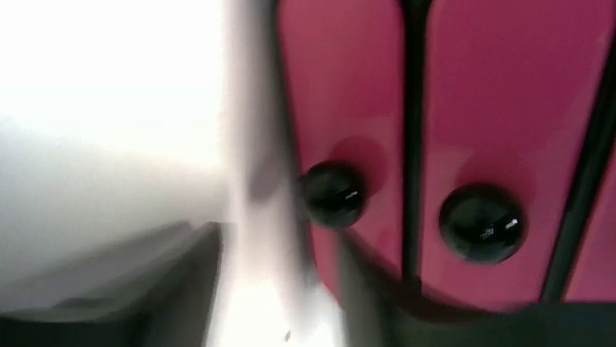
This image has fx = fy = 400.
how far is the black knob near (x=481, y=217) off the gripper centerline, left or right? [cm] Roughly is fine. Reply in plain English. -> The side offset from the fingertips to the black knob near (x=481, y=217) works out to 7cm to the right.
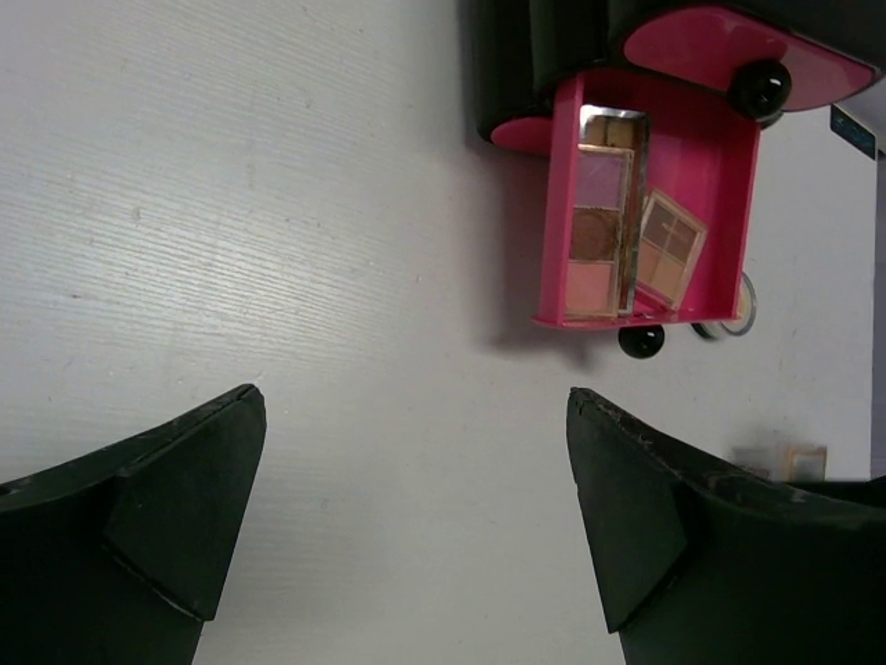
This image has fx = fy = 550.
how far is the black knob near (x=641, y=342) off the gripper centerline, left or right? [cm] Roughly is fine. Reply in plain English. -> The side offset from the fingertips to the black knob near (x=641, y=342) works out to 15cm to the right.
